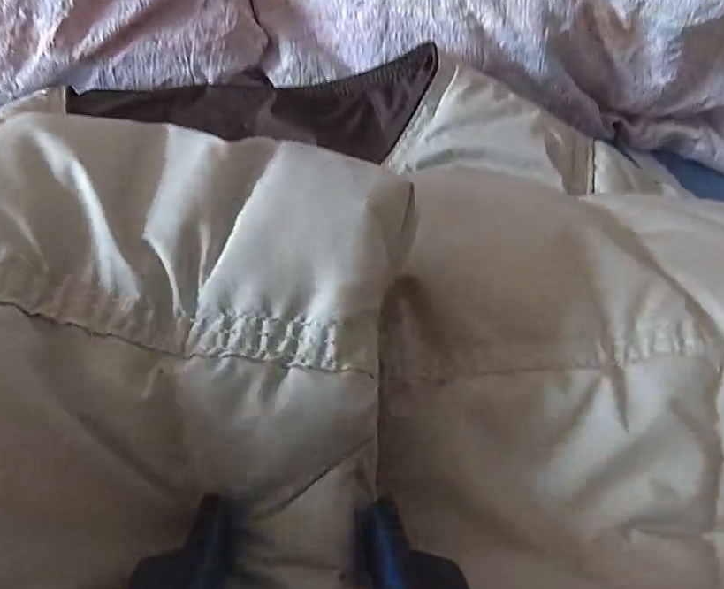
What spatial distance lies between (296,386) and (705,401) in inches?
4.03

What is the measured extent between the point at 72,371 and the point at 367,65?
0.787 ft

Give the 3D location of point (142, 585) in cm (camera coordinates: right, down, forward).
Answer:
(-3.5, 4.7, 7.4)

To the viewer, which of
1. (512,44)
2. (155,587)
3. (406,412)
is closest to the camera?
(155,587)

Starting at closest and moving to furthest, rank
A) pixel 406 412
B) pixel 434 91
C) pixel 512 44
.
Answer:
1. pixel 406 412
2. pixel 434 91
3. pixel 512 44

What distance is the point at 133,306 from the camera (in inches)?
4.23

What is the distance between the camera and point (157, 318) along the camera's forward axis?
0.353 ft

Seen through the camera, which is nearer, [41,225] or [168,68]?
[41,225]

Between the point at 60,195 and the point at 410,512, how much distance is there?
11.2 cm

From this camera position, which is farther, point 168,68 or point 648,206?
point 168,68

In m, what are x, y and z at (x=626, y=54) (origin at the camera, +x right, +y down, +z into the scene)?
(0.158, -0.147, 0.273)

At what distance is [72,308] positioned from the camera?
0.105 metres

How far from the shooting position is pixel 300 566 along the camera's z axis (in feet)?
0.329

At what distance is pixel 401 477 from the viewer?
12.1 centimetres

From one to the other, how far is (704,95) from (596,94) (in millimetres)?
81

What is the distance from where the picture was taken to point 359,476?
10.8cm

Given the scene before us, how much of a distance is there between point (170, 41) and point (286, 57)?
0.065 m

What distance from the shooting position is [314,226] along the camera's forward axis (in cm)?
11.6

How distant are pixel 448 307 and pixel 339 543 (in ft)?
0.232

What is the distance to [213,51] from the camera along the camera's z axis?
272mm

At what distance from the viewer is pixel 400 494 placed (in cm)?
11.9

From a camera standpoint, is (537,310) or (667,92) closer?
(537,310)

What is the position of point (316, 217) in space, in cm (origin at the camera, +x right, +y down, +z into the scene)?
(-1.0, -1.7, 11.7)
